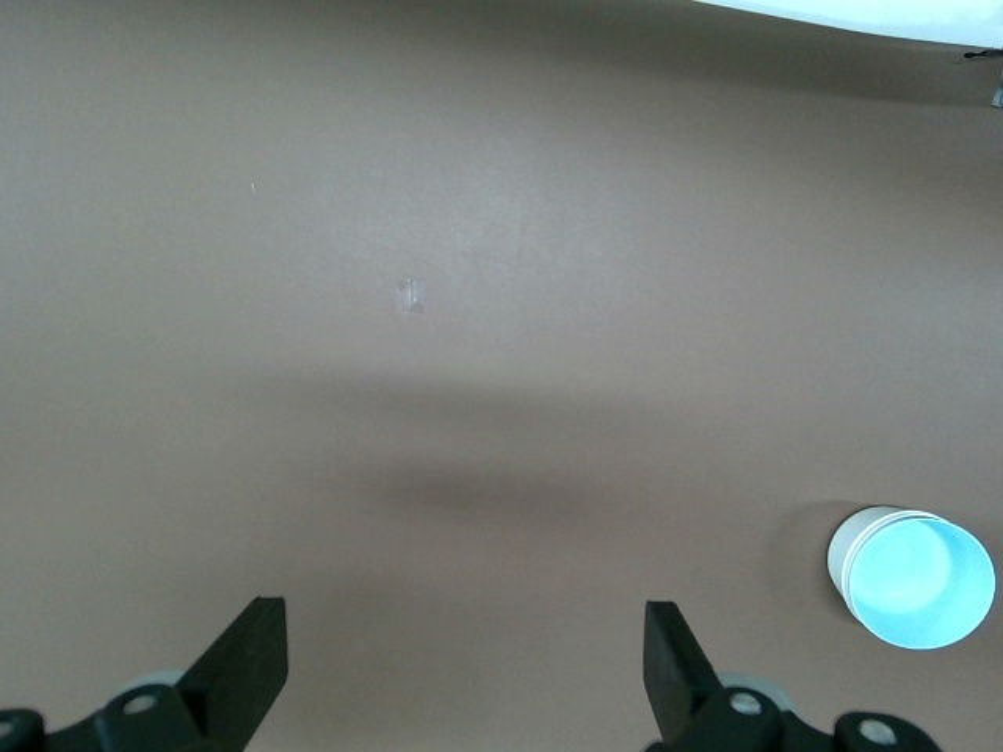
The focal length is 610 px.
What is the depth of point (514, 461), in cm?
55.8
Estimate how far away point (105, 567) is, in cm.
55.7
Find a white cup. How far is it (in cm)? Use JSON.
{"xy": [914, 575], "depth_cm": 57.4}
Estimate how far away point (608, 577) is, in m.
0.579
